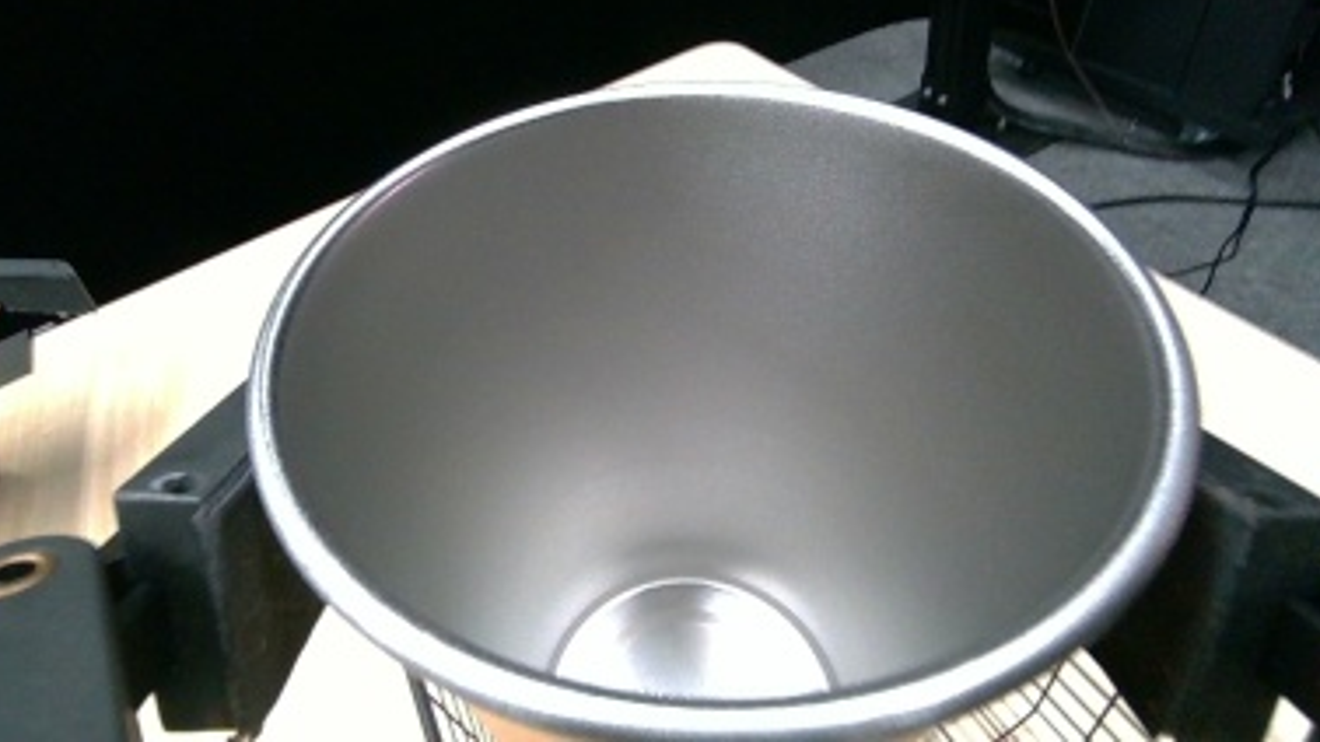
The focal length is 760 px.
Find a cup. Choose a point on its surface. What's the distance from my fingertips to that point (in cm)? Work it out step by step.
Where the fingertips would meet: at (657, 366), depth ≈ 11.2 cm
Cup: at (716, 428), depth ≈ 11.0 cm
Forward = object depth − fingertip depth = 11.0 − 11.2 = -0.2 cm
Right of the fingertips ≈ 0.8 cm
Down from the fingertips ≈ 0.9 cm
Total distance = √(forward² + right² + down²) = √((-0.2)² + 0.8² + 0.9²) = 1.2 cm
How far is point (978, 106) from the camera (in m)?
1.40
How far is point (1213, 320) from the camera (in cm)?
30.6
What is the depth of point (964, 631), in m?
0.08
